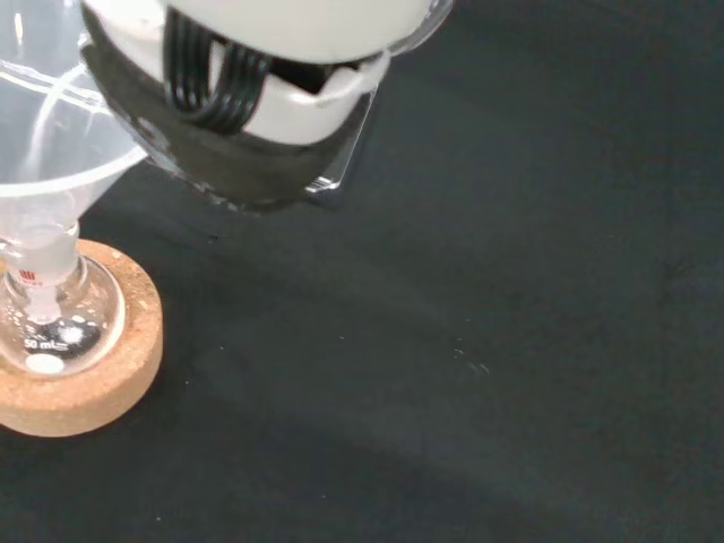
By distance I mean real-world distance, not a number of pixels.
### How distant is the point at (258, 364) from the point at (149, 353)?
5.4 cm

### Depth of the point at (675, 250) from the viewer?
42.4 cm

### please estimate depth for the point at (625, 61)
51.8 cm

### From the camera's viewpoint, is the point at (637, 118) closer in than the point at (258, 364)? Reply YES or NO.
NO

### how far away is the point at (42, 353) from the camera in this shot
26.7 cm

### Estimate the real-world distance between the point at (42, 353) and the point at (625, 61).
44.5 cm

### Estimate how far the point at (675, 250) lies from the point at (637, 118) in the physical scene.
11.2 cm

